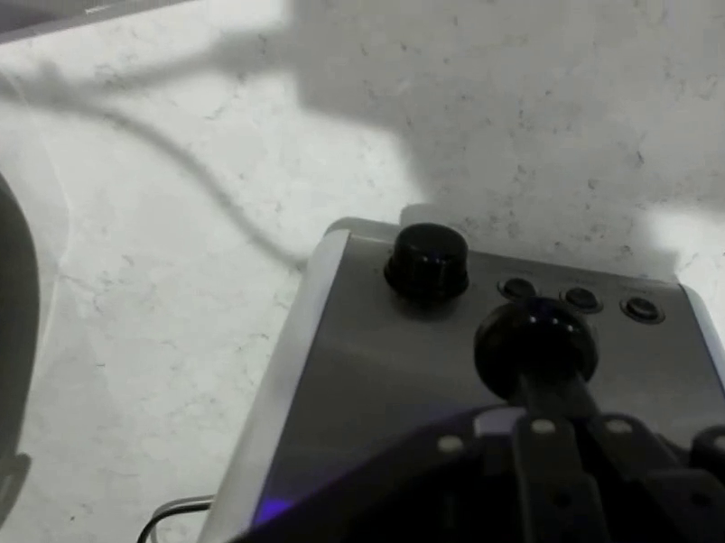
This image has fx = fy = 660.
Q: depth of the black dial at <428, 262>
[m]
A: 0.219 m from the camera.
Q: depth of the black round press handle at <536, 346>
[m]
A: 0.167 m from the camera.
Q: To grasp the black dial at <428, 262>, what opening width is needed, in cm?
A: Maybe 2.8 cm.
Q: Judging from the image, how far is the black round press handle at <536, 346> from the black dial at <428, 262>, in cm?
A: It's about 6.4 cm.
